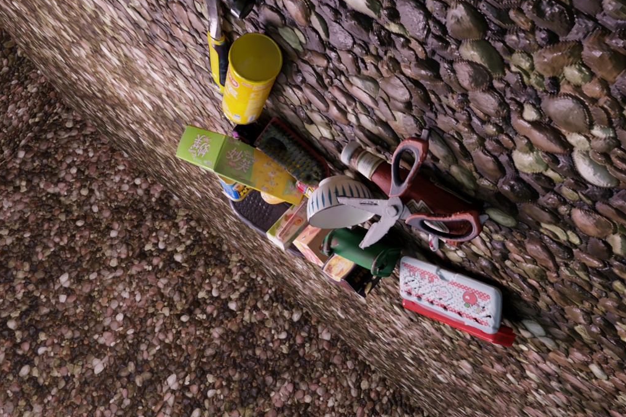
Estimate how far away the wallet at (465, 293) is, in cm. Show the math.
Edges: (431, 285), (501, 310)
Actual span parallel to the image plane ≈ 13.0 cm
Span in the image = √((501 − 431)² + (310 − 285)²) = 74 px
Focal length ≈ 570 px
Depth = focal length × actual span ÷ span in the image = 570 × 13.0 ÷ 74 = 100.1 cm
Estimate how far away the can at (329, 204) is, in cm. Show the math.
Edges: (306, 193), (365, 193)
Actual span parallel to the image plane ≈ 11.0 cm
Span in the image = 365 − 306 = 59 px
Depth = focal length × actual span ÷ span in the image = 570 × 11.0 ÷ 59 = 106.3 cm
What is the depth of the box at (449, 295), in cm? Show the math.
Edges: (399, 284), (512, 330)
Actual span parallel to the image plane ≈ 20.8 cm
Span in the image = √((512 − 399)² + (330 − 284)²) = 122 px
Depth = focal length × actual span ÷ span in the image = 570 × 20.8 ÷ 122 = 97.2 cm
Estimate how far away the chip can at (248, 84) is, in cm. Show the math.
Edges: (256, 32), (244, 124)
Actual span parallel to the image plane ≈ 14.0 cm
Span in the image = √((256 − 244)² + (124 − 32)²) = 93 px
Depth = focal length × actual span ÷ span in the image = 570 × 14.0 ÷ 93 = 85.8 cm
